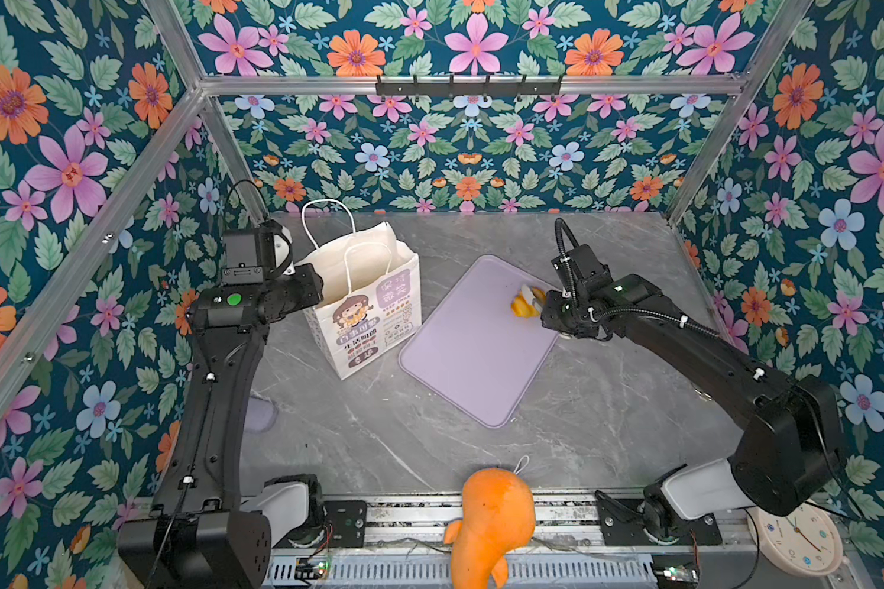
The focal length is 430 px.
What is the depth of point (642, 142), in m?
1.093
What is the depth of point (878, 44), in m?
0.678
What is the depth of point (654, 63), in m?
0.927
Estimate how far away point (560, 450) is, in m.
0.839
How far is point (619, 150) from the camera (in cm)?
110.6
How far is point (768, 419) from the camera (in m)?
0.423
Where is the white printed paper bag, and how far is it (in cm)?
(371, 302), 81.3 cm
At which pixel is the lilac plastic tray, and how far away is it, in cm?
(485, 358), 95.0 cm
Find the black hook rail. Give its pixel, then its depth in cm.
(416, 88), 93.6 cm
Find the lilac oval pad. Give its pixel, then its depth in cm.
(262, 413), 85.9 cm
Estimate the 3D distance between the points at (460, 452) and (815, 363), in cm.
69.0
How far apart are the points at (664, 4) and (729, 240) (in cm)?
55.7
